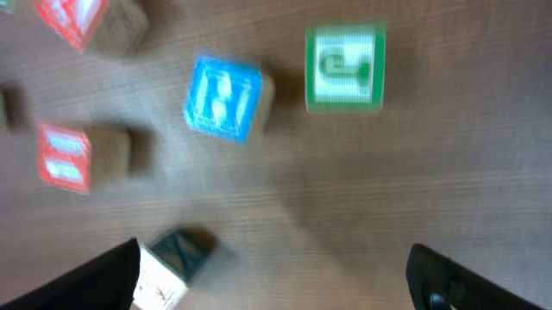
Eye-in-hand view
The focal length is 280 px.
Of the green-faced cube near (346, 47) and the cat cube near (102, 25), the fingertips are closer to the green-faced cube.
